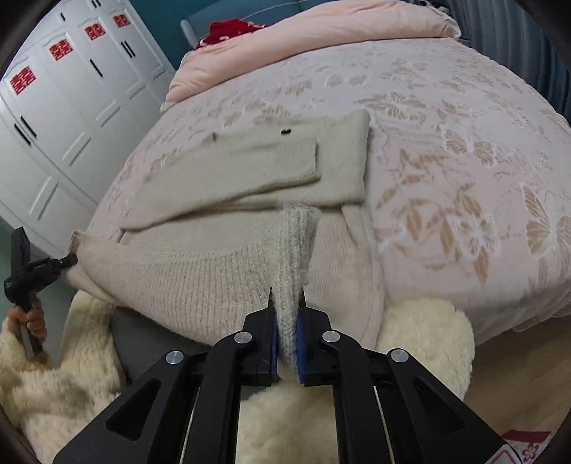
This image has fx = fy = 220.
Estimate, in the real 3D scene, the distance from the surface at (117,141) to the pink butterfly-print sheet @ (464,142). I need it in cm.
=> 188.1cm.
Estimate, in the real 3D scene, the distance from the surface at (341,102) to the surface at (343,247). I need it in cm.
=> 34.8cm.
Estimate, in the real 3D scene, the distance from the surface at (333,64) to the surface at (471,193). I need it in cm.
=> 64.6cm.
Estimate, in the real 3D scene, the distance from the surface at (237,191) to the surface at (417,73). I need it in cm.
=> 60.3cm.
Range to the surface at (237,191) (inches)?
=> 12.2in.
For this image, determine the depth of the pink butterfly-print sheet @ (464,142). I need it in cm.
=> 24.4cm.
